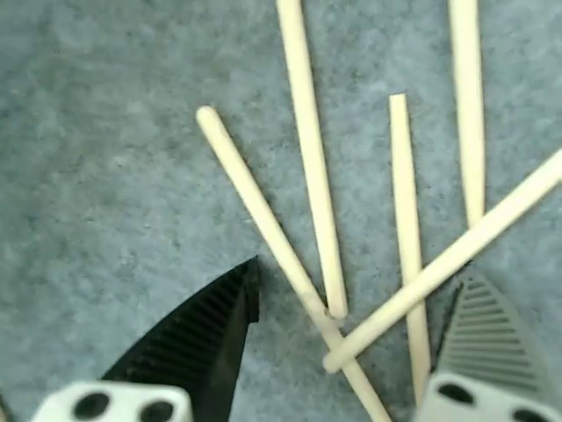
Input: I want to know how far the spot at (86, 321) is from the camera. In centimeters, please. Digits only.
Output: 15.8
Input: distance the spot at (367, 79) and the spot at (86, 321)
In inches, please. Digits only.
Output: 5.4
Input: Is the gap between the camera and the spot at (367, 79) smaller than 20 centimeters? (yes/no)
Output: Yes
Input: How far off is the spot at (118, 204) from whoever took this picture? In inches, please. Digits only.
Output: 5.5
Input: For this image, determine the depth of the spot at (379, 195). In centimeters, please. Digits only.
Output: 12.3
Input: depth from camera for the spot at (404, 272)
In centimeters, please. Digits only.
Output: 12.6
